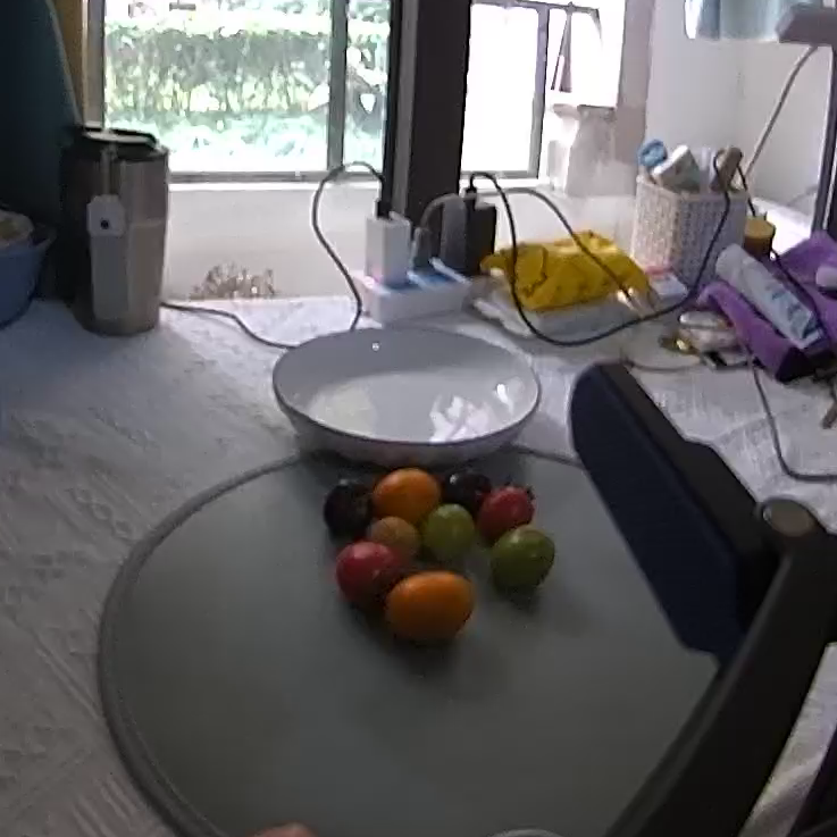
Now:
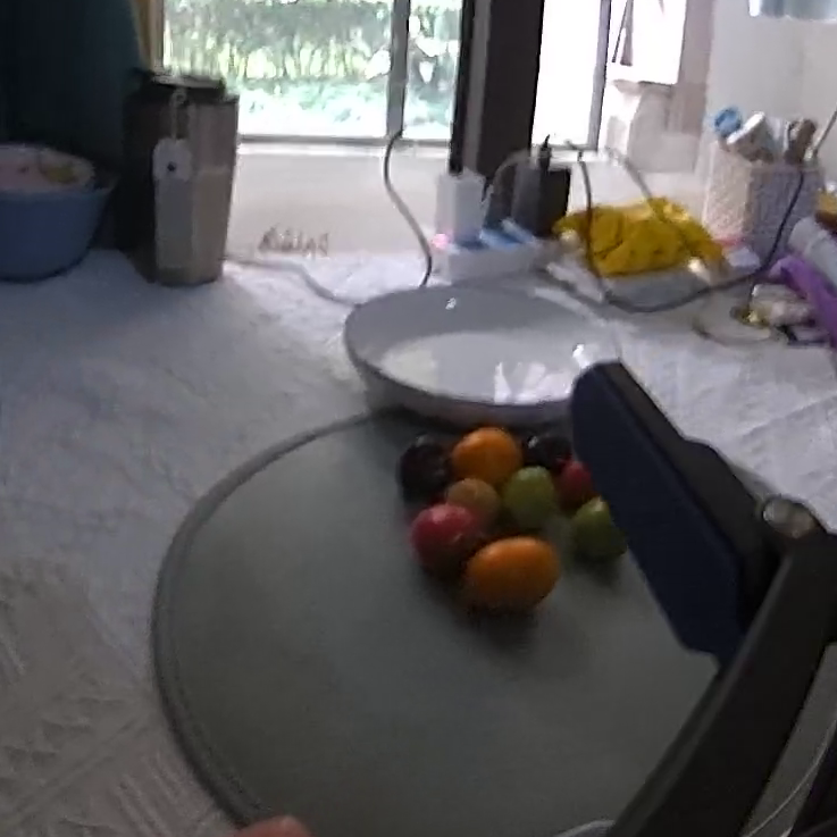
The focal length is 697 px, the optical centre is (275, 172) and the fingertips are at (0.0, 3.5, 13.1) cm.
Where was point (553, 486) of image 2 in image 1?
[472, 521]
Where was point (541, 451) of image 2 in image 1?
[460, 488]
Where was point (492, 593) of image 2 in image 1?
[412, 625]
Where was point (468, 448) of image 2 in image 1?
[388, 488]
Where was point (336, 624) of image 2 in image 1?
[269, 655]
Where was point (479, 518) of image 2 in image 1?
[400, 555]
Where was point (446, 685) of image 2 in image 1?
[372, 709]
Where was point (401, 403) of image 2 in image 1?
[328, 446]
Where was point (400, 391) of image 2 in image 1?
[327, 434]
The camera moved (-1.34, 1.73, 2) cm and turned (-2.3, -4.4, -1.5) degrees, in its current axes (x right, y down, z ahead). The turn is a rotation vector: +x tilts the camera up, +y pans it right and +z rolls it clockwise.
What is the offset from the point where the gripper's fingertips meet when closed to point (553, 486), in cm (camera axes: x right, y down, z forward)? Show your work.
Match in image 1: (472, 521)
Lens distortion: too large to triangulate
Estimated depth ≈ 27.9 cm
Right of the camera ≈ 12.8 cm
Down from the camera ≈ 14.5 cm
From the fingertips = (right, down, depth) − fingertips = (12.8, 14.5, 27.9) − (0.0, 3.5, 13.1) = (12.8, 11.0, 14.8) cm
Is that point where the fingertips would close? no
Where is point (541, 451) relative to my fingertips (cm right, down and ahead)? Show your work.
Match in image 1: (460, 488)
Lens distortion: too large to triangulate
Estimated depth ≈ 30.6 cm
Right of the camera ≈ 13.1 cm
Down from the camera ≈ 13.8 cm
From the fingertips = (right, down, depth) − fingertips = (13.1, 13.8, 30.6) − (0.0, 3.5, 13.1) = (13.1, 10.3, 17.5) cm
Is that point where the fingertips would close? no
